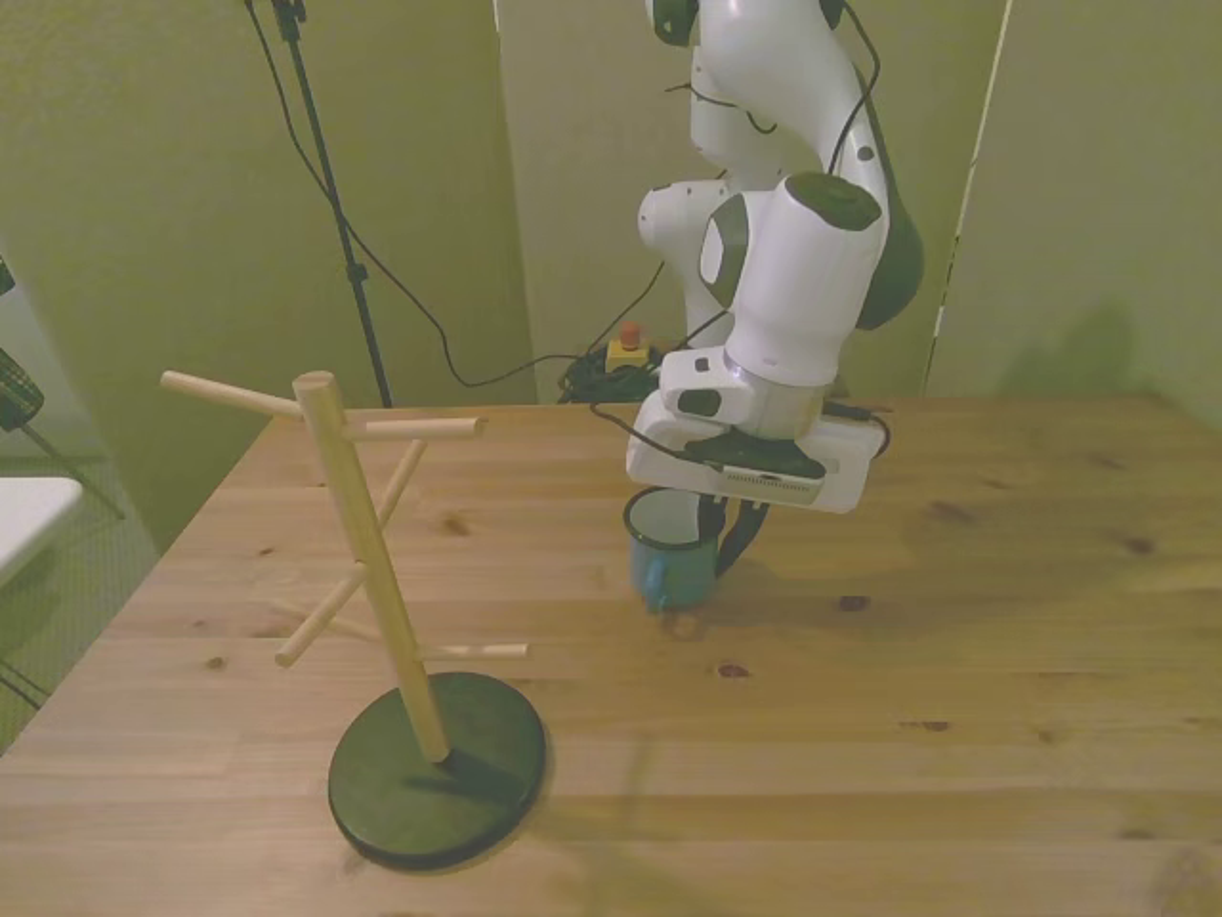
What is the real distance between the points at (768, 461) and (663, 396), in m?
0.110
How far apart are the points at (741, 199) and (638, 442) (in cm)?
20.6
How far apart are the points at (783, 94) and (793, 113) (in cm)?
2.1
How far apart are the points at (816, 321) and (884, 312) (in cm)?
12.7
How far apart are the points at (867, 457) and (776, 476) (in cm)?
7.4
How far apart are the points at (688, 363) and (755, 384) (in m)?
0.067
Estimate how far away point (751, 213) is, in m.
0.564
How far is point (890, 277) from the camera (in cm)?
59.0
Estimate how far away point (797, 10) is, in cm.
64.0
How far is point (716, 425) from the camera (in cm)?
57.8
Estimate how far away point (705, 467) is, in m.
0.612
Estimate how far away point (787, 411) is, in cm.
55.2
